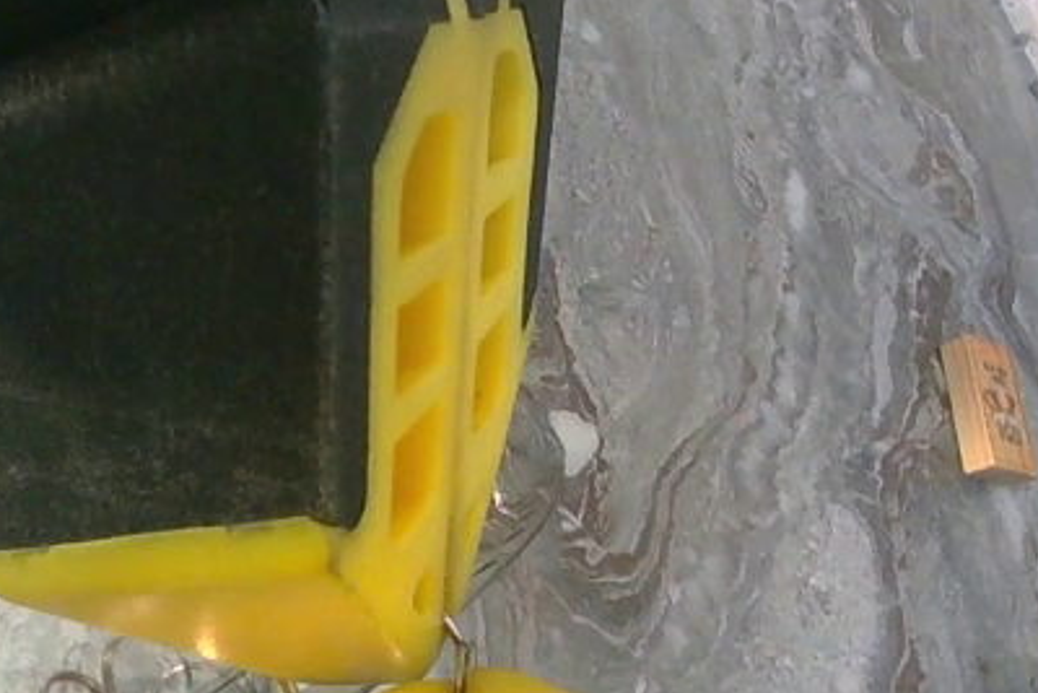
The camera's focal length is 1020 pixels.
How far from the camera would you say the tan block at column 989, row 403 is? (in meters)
0.418 m, roughly.
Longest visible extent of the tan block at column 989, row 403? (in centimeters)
6.2 cm.
